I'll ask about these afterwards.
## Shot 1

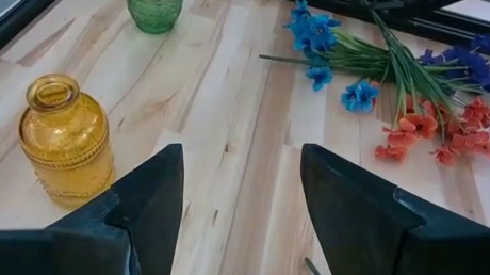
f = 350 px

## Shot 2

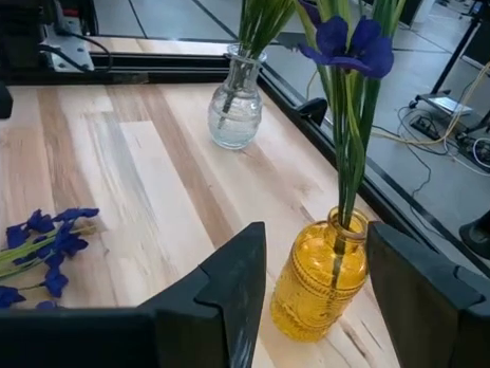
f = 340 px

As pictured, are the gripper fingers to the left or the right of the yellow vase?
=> left
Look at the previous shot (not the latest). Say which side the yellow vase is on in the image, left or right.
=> left
